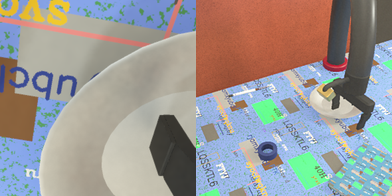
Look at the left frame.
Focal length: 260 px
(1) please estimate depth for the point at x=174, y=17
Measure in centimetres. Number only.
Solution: 13.4
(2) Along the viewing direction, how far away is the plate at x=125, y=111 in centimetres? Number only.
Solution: 14.9
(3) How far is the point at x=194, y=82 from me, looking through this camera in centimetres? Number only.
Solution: 14.3
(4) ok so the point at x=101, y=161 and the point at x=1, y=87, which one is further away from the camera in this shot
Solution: point at x=101, y=161
